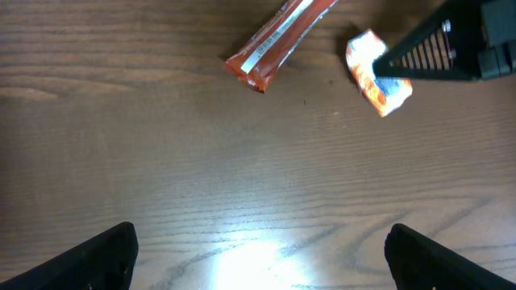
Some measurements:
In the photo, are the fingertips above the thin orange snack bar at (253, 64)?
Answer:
No.
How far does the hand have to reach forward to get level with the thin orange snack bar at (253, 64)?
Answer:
19.8 cm.
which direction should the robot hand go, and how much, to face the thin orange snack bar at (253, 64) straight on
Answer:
0.6 cm left, 3.0 cm up.
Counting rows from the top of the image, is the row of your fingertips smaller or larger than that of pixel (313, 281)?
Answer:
Smaller.
